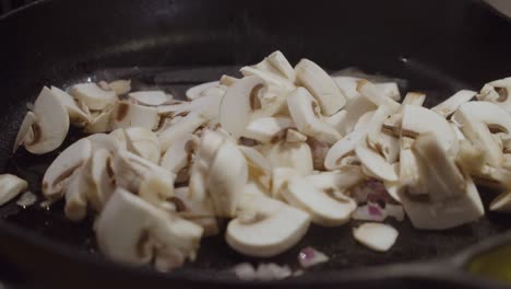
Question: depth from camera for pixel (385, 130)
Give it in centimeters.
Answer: It's roughly 44.5 cm from the lens.

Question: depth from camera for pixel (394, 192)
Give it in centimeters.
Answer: It's roughly 41.1 cm from the lens.

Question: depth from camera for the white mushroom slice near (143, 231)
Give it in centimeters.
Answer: It's roughly 36.8 cm from the lens.

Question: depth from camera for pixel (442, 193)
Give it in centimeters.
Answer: It's roughly 39.8 cm from the lens.

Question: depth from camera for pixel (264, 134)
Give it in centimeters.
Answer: It's roughly 42.8 cm from the lens.

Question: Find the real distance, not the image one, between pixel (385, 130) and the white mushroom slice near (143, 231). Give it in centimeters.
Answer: About 13.1 cm, straight-line.

